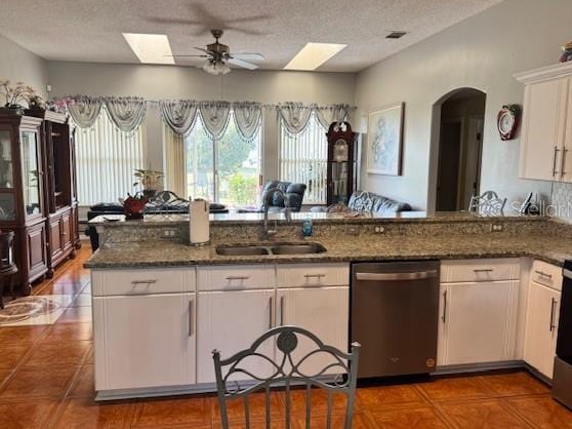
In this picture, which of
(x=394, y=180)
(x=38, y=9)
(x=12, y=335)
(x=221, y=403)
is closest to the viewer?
(x=221, y=403)

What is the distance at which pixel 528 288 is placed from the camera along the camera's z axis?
307cm

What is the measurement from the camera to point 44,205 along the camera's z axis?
17.0ft

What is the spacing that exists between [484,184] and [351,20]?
83.9 inches

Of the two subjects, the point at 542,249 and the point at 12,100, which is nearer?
the point at 542,249

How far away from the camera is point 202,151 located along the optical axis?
25.3 ft

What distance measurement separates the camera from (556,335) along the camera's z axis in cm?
282

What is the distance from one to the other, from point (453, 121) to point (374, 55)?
1.64 m

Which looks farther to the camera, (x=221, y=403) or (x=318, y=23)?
(x=318, y=23)

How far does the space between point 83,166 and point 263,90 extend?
3.20 meters

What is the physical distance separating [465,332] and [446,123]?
15.9 feet

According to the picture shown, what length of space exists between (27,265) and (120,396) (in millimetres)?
2580

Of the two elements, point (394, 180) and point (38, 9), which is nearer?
point (38, 9)

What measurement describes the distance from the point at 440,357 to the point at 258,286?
1317mm

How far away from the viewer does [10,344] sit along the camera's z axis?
11.6 feet

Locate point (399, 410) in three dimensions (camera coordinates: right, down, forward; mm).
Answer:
(672, 1158, 2742)

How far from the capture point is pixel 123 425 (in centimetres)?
254

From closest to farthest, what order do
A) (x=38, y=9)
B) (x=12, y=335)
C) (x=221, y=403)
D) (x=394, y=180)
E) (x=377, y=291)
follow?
(x=221, y=403) < (x=377, y=291) < (x=12, y=335) < (x=38, y=9) < (x=394, y=180)

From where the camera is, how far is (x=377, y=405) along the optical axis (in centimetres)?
278

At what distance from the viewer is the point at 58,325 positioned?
3.92m

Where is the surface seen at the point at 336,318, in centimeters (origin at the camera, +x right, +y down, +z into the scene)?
(32, 65, 289)

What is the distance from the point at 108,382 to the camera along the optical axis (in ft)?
8.86

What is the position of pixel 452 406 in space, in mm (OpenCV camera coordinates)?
(997, 1151, 2772)
